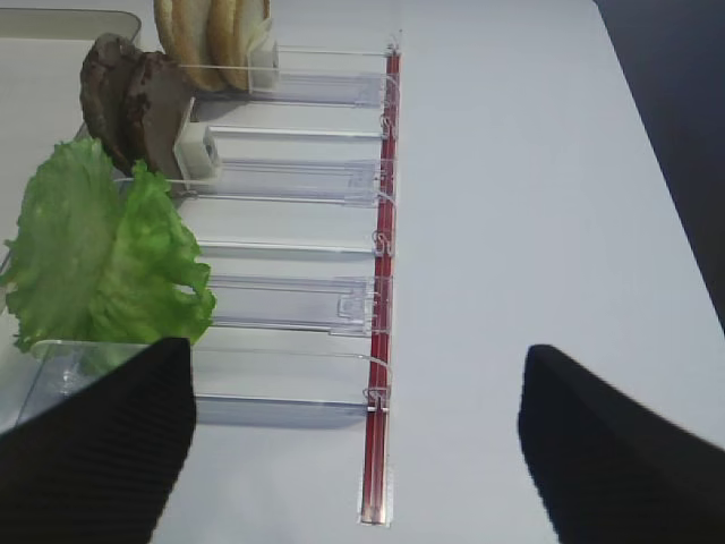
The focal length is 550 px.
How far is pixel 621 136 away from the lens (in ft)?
1.398

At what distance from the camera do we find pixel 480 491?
0.886ft

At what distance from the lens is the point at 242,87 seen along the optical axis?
0.437m

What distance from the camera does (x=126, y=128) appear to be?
0.324m

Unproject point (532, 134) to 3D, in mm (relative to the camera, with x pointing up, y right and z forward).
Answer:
(93, 128, 426)

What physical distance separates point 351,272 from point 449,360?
3.20 inches

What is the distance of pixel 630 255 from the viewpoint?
356 mm

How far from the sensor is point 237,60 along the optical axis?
0.412 m

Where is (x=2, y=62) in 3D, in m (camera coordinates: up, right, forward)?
(0.167, -0.316, 0.484)

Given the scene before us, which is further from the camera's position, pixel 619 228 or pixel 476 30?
pixel 476 30

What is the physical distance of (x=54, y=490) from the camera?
68 mm

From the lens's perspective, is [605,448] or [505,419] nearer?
[605,448]

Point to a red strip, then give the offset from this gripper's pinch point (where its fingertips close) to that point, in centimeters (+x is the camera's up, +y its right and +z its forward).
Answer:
(381,340), offset (-2.3, 0.9, 19.1)

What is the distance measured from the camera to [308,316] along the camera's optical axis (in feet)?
1.072

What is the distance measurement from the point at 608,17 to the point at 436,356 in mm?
571

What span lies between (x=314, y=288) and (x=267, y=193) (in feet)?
0.295

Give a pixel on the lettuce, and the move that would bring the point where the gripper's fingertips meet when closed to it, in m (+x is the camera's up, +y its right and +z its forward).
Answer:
(102, 254), offset (0.025, -0.126, 0.146)

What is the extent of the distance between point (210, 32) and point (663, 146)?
0.670m

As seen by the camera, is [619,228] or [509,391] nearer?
[509,391]
